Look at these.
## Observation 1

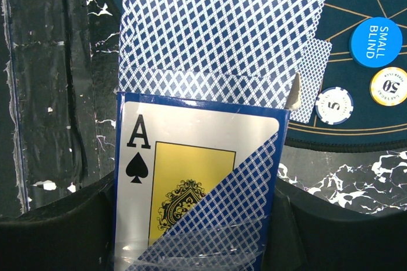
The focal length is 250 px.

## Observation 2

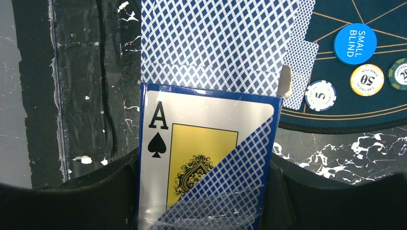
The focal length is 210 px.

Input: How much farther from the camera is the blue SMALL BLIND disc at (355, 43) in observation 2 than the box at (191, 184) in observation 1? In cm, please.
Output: 15.7
